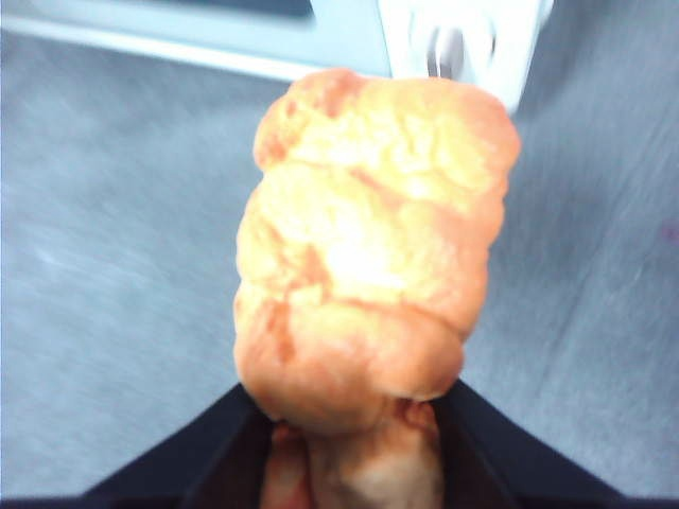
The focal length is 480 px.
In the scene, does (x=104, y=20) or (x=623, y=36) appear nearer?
(x=623, y=36)

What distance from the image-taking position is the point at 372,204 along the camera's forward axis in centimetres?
8.6

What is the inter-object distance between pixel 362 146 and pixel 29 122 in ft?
1.183

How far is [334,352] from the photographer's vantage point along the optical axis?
0.261 ft

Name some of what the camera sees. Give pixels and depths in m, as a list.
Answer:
- grey counter [105,265]: 0.309 m
- bread [372,255]: 0.083 m
- oven [423,36]: 0.208 m

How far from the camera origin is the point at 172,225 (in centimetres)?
30.7

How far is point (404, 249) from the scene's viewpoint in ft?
0.272

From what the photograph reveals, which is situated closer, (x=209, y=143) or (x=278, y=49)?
(x=278, y=49)

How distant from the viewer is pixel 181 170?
31.6 cm

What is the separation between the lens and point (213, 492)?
7.5 cm

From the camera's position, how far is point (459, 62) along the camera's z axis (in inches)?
8.21

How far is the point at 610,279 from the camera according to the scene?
24.7 centimetres

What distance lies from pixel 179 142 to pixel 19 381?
18.2 cm

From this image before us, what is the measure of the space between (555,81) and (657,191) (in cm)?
8.4

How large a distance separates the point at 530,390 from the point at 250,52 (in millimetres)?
244

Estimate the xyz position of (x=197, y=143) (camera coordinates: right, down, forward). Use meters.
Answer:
(-0.100, -0.073, 0.319)

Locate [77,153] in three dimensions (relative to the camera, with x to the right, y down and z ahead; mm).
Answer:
(-189, -70, 336)

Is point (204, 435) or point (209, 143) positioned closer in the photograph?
point (204, 435)
